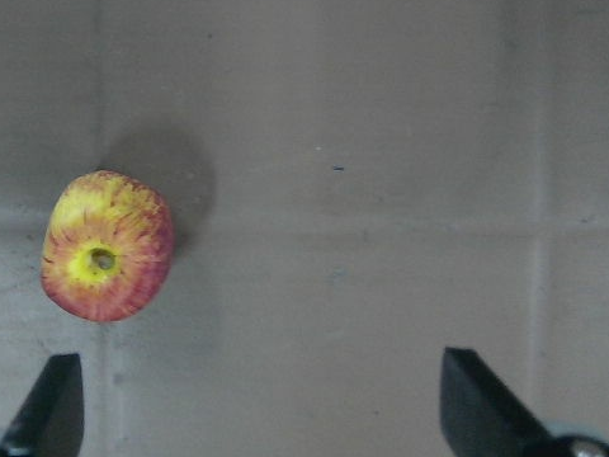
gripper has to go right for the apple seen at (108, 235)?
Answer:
No.
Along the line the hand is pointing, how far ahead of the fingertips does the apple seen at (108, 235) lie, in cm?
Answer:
Around 10.8 cm forward.
